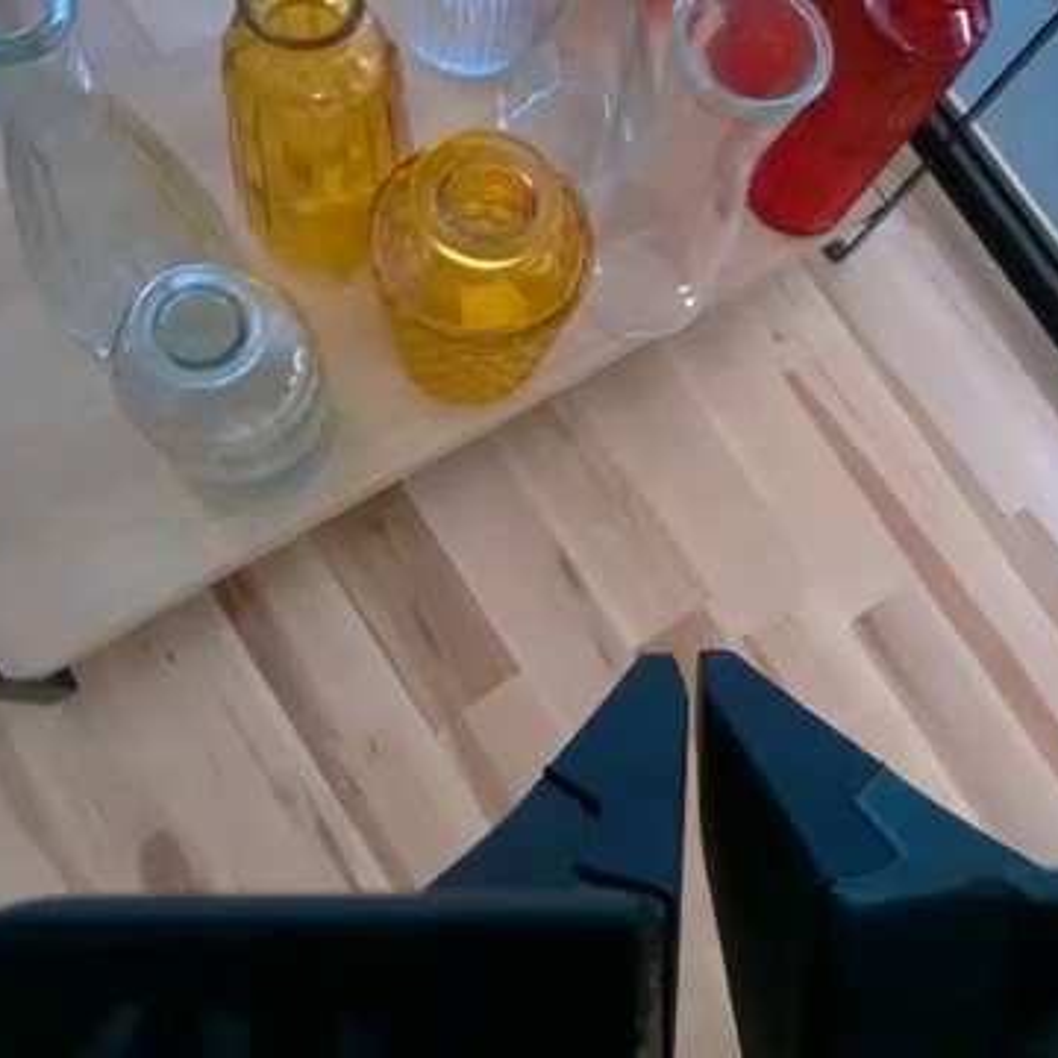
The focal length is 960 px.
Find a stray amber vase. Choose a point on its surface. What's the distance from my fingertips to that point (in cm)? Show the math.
Where the fingertips would meet: pixel (689, 692), depth ≈ 10.9 cm
Stray amber vase: pixel (315, 63), depth ≈ 28.0 cm
Ahead = object depth - fingertip depth = 28.0 - 10.9 = 17.1 cm
Right of the fingertips ≈ -9.4 cm
Down from the fingertips ≈ -15.6 cm
Straight-line distance = sqrt(ahead^2 + right^2 + down^2) = sqrt(17.1^2 + (-9.4)^2 + (-15.6)^2) = 25.0 cm
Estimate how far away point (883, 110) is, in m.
0.343
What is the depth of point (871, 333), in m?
0.470
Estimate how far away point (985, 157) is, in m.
0.486
